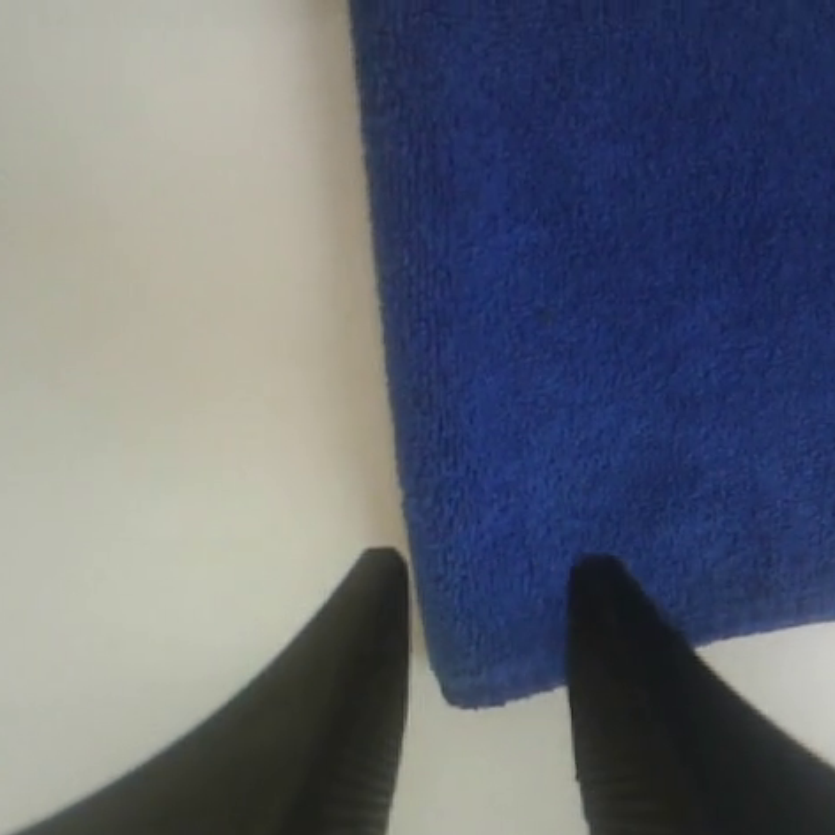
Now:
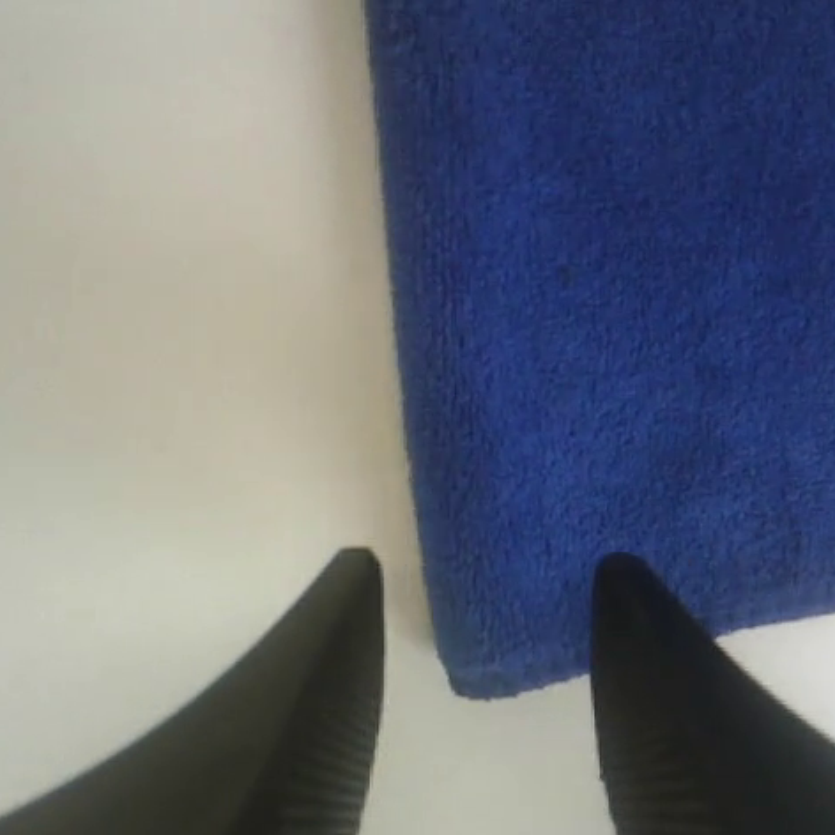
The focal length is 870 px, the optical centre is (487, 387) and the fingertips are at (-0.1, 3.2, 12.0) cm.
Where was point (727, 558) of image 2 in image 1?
[702, 574]
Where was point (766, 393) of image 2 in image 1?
[735, 419]
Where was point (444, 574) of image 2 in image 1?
[434, 593]
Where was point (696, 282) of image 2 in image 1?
[665, 318]
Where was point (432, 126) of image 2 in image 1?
[417, 188]
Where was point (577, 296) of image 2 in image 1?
[555, 334]
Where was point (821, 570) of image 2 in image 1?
[791, 584]
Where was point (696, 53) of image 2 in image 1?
[662, 110]
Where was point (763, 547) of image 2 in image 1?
[735, 563]
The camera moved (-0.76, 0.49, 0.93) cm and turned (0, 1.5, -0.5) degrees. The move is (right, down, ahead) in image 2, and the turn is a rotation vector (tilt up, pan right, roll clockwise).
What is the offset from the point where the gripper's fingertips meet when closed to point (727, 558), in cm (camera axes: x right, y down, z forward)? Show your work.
Same point in image 1: (702, 574)
Lens distortion: small
Corrected for the turn = (702, 574) rotated by (0, -1.5, 0.5) degrees = (676, 575)
Parallax in x = 676 - 727 = -51 px
Pixels from centre = 676 - 487 = 189 px
Depth = (focal length * move right - pixels from centre * move ahead) / parallax = (870 * (-0.76) - 189 * 0.93) / (-51) = (-661.2 - 175.77) / (-51) = -836.97 / (-51) = 16.4 cm
Right of the camera = (x - centre x) * depth / focal length = (727 - 487) * 16.4 / 870 = 4.5 cm
Down from the camera = (y - centre y) * depth / focal length = (558 - 387) * 16.4 / 870 = 3.2 cm
From the fingertips = (right, down, depth) - fingertips = (4.5, 3.2, 16.4) - (-0.1, 3.2, 12.0) = (4.6, 0.0, 4.4) cm
Between the fingers? no
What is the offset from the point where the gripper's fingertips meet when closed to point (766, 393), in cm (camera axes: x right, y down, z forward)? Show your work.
Same point in image 1: (735, 419)
Lens distortion: small
Corrected for the turn = (735, 419) rotated by (0, -1.5, 0.5) degrees = (710, 421)
Parallax in x = 710 - 766 = -56 px
Pixels from centre = 710 - 487 = 223 px
Depth = (focal length * move right - pixels from centre * move ahead) / parallax = (870 * (-0.76) - 223 * 0.93) / (-56) = (-661.2 - 207.39) / (-56) = -868.59 / (-56) = 15.5 cm
Right of the camera = (x - centre x) * depth / focal length = (766 - 487) * 15.5 / 870 = 5.0 cm
Down from the camera = (y - centre y) * depth / focal length = (393 - 387) * 15.5 / 870 = 0.1 cm
From the fingertips = (right, down, depth) - fingertips = (5.0, 0.1, 15.5) - (-0.1, 3.2, 12.0) = (5.1, -3.1, 3.5) cm
Between the fingers? no
